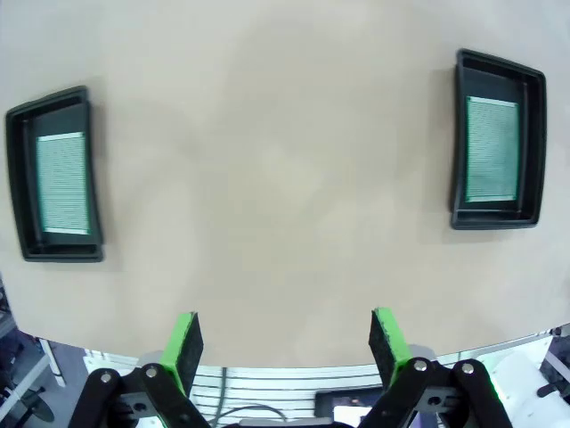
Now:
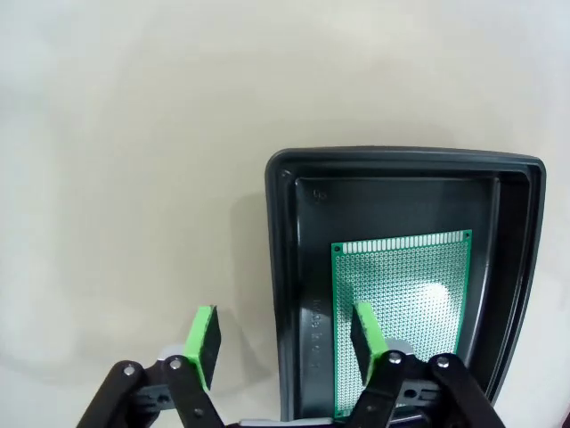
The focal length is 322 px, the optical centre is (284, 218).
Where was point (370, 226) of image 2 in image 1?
[479, 91]
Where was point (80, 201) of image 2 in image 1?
[350, 57]
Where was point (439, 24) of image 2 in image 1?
[499, 16]
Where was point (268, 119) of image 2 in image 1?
[441, 39]
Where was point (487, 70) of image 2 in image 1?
[518, 37]
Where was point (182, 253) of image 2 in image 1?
[405, 89]
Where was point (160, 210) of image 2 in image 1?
[396, 68]
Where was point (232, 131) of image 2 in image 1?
[428, 41]
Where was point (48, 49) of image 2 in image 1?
out of view
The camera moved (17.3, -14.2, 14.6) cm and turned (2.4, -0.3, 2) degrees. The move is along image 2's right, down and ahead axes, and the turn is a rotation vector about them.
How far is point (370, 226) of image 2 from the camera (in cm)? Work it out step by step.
Same point in image 1: (479, 91)
Lens distortion: too large to triangulate
Depth ≈ 15.4 cm
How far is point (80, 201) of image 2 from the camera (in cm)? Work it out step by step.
Same point in image 1: (350, 57)
Lens distortion: too large to triangulate
Depth ≈ 15.0 cm
